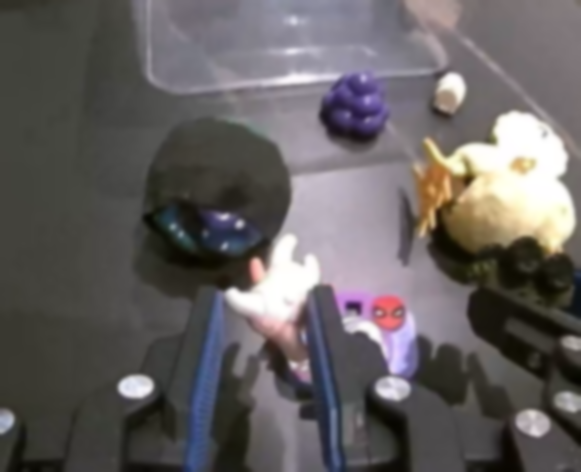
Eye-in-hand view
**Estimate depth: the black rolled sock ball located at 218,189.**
187mm

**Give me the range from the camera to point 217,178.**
186mm

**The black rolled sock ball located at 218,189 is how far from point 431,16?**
194mm

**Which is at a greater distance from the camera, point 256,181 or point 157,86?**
Point 157,86

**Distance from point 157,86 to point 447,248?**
204mm

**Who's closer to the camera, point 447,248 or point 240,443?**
Point 240,443

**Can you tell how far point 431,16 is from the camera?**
270mm

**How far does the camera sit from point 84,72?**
281mm

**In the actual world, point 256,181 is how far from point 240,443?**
116mm

